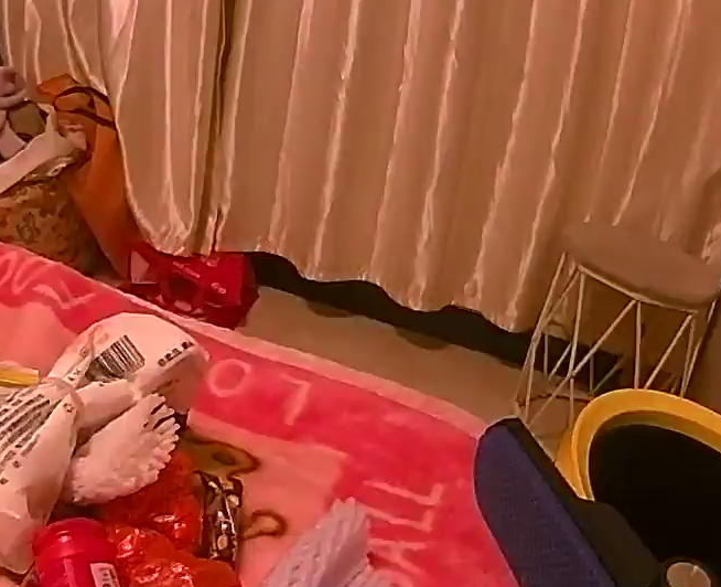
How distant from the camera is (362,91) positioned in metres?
1.491

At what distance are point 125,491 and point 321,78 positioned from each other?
134.0 cm

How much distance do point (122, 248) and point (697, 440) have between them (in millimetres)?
1406

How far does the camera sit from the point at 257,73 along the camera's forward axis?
1519mm

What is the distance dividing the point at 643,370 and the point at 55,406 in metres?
1.327

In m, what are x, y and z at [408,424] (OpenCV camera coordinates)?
(0.037, 0.095, 0.492)

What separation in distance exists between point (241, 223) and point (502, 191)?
64.4 cm

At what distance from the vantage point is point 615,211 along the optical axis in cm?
148.0

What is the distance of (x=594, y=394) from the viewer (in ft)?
5.265

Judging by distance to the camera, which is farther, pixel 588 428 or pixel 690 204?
pixel 690 204

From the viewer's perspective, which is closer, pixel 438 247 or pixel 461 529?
pixel 461 529

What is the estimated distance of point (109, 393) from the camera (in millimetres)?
320

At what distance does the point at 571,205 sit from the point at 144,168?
0.998 m

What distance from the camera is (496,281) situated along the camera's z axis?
5.184ft

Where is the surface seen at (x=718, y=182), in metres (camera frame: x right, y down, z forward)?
(0.822, -0.226, 1.366)

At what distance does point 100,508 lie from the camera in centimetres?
30.3

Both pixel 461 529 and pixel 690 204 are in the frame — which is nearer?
pixel 461 529

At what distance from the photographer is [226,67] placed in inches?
59.64

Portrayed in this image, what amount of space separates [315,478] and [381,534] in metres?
0.062

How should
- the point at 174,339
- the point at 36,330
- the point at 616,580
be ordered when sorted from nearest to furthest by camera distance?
1. the point at 616,580
2. the point at 174,339
3. the point at 36,330

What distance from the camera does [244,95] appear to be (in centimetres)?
153.9

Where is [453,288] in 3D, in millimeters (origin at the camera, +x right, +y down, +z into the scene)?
(224, -11, 1619)

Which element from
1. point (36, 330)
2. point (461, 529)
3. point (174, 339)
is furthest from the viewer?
point (36, 330)
